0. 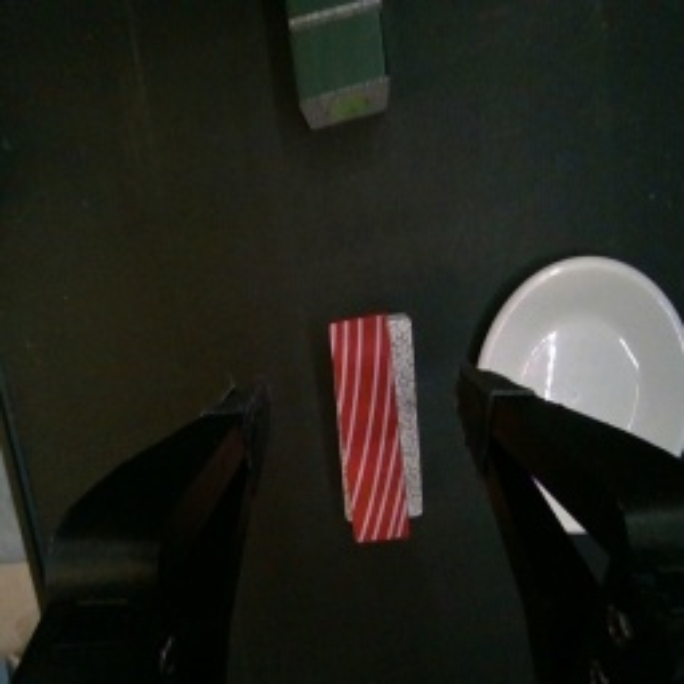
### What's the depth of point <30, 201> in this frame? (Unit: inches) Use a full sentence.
Point <30, 201> is at a depth of 8.6in.

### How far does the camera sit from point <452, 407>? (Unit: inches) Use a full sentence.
Point <452, 407> lies at roughly 8.2in from the camera.

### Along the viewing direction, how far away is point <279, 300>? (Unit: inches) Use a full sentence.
The camera depth at point <279, 300> is 8.3in.

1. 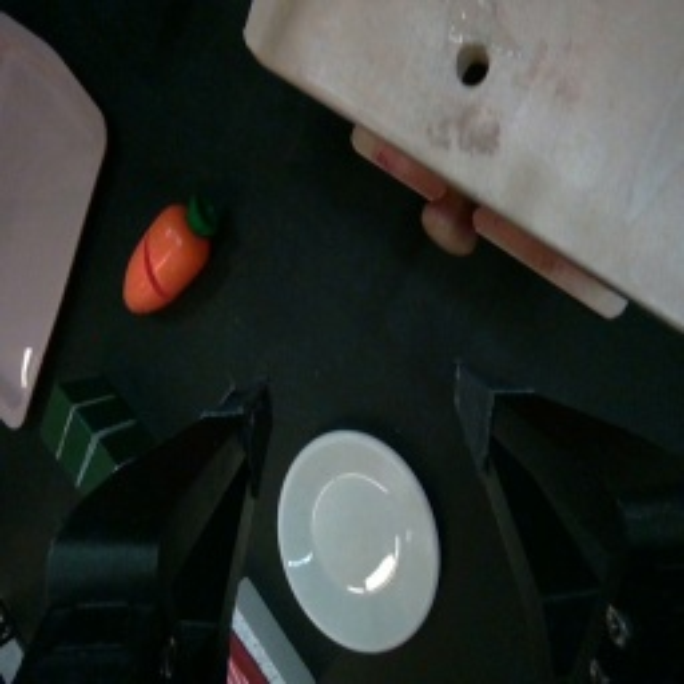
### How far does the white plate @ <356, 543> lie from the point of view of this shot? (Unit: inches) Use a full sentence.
The image puts the white plate @ <356, 543> at a depth of 9.3in.

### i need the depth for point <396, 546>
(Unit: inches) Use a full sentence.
The distance from the camera to point <396, 546> is 8.9in.

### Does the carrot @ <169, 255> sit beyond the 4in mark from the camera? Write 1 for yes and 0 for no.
1

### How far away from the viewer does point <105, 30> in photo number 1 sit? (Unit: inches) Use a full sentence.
The estimated depth of point <105, 30> in photo number 1 from the camera is 11.8in.

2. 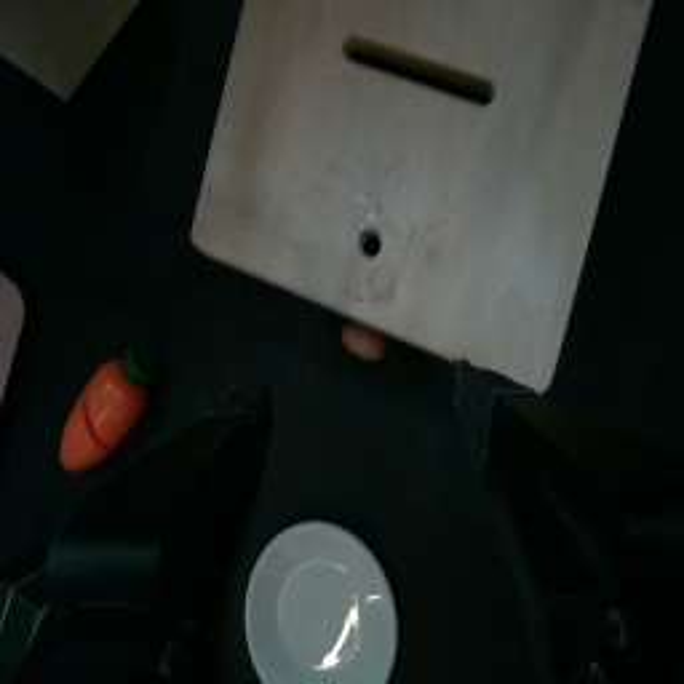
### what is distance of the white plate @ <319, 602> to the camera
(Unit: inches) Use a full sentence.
Measured from the camera, the white plate @ <319, 602> is 10.3in away.

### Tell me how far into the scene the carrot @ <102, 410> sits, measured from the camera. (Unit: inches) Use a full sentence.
The carrot @ <102, 410> is at a depth of 10.2in.

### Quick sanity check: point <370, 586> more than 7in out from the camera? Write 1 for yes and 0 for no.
1

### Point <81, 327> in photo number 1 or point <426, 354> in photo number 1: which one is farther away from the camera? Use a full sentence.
Between point <81, 327> in photo number 1 and point <426, 354> in photo number 1, the object deeper in the scene is point <81, 327> in photo number 1.

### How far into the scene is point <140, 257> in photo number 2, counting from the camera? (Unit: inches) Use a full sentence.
Point <140, 257> in photo number 2 is at a depth of 11.3in.

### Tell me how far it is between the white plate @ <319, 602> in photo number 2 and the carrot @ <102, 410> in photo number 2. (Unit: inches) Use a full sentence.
From the white plate @ <319, 602> in photo number 2 to the carrot @ <102, 410> in photo number 2 it is 6.4in.

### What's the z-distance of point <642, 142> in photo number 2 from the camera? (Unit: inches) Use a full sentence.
In camera coordinates, point <642, 142> in photo number 2 has a depth of 9.3in.

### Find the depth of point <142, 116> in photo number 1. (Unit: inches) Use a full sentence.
Measured from the camera, point <142, 116> in photo number 1 is 11.3in away.

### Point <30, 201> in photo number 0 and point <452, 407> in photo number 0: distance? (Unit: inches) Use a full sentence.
A straight line from point <30, 201> in photo number 0 to point <452, 407> in photo number 0 would be 9.1in long.

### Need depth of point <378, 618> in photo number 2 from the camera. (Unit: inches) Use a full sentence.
Point <378, 618> in photo number 2 sits 10.0in from the camera.

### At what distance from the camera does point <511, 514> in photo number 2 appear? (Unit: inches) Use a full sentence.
The distance from the camera to point <511, 514> in photo number 2 is 4.5in.

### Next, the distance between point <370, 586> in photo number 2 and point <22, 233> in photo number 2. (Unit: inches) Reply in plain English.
Straight-line distance, point <370, 586> in photo number 2 to point <22, 233> in photo number 2: 12.2in.

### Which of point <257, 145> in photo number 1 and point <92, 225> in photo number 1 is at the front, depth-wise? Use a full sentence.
Of point <92, 225> in photo number 1 and point <257, 145> in photo number 1, the one nearer the lens is point <257, 145> in photo number 1.

